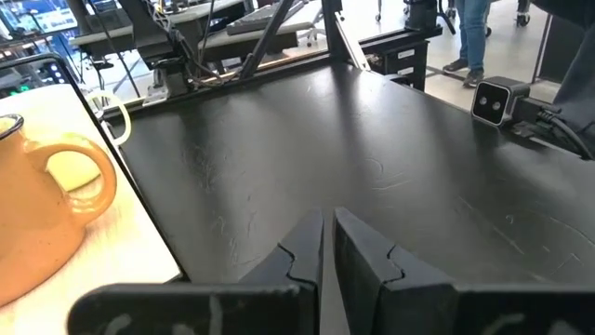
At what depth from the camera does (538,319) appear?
36 millimetres

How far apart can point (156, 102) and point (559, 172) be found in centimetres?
65.6

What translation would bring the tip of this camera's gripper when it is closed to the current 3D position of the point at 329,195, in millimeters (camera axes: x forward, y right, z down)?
(186, 19, 6)

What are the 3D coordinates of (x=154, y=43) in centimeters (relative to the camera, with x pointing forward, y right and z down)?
(56.9, -27.7, -24.2)

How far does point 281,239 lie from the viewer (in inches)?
10.20

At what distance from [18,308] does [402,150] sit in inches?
13.68

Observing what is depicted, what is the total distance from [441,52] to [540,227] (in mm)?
3013

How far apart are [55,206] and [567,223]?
0.359 m

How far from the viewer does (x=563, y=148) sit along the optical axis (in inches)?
11.46

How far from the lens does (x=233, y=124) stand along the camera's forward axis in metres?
0.483

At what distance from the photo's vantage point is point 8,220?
174 mm

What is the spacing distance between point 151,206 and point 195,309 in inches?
13.18

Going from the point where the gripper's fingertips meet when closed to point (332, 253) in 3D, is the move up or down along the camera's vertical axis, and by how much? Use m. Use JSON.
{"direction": "down", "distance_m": 0.046}

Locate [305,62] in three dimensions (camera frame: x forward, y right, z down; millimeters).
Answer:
(668, 12, -239)

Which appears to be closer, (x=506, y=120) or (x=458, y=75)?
(x=506, y=120)

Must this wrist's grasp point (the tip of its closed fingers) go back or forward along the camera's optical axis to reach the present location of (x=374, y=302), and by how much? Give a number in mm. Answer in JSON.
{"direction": "back", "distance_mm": 47}

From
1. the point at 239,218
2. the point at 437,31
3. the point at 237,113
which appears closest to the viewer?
the point at 239,218

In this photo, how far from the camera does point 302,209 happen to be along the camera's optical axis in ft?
0.935

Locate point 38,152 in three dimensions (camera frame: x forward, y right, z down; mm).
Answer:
(183, -160, -11)

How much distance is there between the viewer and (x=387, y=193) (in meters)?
0.284

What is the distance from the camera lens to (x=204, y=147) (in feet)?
1.419

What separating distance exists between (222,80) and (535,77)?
7.475ft

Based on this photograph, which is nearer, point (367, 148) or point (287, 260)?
point (287, 260)

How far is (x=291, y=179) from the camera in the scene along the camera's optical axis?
32.9 cm

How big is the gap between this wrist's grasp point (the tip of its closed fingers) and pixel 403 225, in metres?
0.159

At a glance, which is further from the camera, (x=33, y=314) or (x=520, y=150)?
(x=520, y=150)

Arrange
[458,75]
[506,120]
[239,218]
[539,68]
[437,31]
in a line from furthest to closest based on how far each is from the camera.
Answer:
[458,75], [539,68], [437,31], [506,120], [239,218]
